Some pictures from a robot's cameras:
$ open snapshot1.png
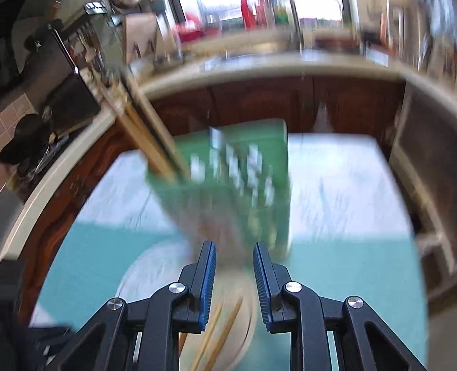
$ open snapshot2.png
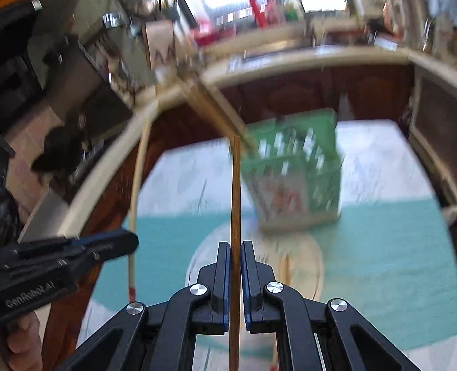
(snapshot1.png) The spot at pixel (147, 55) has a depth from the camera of eighty-seven centimetres.
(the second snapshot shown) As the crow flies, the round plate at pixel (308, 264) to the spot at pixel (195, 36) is one hundred thirty-three centimetres.
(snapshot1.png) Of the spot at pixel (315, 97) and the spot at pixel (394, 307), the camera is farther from the spot at pixel (315, 97).
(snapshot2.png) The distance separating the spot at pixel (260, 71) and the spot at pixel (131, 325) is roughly seventy-seven centimetres.
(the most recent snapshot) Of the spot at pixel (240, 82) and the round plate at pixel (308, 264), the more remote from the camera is the spot at pixel (240, 82).
